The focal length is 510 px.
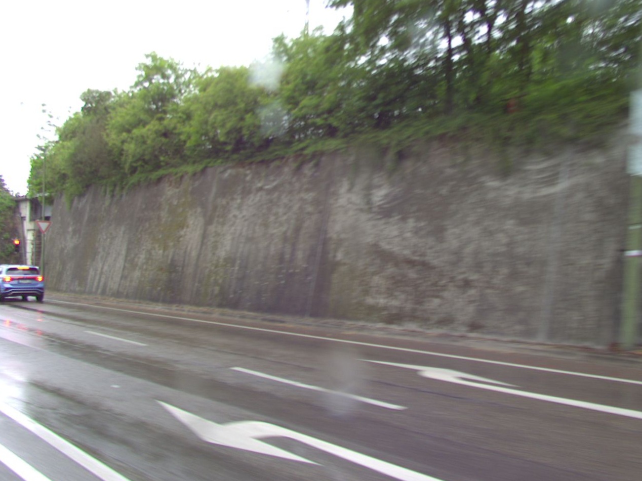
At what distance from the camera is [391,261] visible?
37.3 feet

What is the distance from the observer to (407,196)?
11517mm

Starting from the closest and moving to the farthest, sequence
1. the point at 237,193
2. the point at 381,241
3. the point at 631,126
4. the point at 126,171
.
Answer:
the point at 631,126
the point at 381,241
the point at 237,193
the point at 126,171

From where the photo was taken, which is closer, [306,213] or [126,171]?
[306,213]

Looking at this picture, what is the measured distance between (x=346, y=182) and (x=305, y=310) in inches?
133

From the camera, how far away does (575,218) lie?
8.75 m

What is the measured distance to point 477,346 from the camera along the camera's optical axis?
8959mm

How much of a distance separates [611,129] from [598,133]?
201mm

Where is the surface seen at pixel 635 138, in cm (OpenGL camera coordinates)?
(519, 162, -840)

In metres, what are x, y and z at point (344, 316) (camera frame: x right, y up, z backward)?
(0.55, -1.76, -11.93)

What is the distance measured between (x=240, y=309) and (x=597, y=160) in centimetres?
1002

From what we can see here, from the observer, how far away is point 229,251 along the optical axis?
52.8 feet

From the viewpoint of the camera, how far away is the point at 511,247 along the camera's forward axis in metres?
9.46

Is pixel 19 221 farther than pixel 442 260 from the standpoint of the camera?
Yes

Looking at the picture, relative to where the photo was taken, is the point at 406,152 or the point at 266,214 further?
the point at 266,214

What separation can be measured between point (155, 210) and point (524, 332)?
1596cm

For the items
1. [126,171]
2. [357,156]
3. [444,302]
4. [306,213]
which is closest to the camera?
[444,302]

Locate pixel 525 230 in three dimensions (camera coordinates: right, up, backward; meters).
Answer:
(3.77, 0.18, -9.31)

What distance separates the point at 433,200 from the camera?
11008 millimetres

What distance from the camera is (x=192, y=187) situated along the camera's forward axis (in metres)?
18.8

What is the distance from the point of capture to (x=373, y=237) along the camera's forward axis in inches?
469

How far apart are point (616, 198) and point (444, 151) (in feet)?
12.3

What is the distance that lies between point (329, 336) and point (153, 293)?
34.5 ft
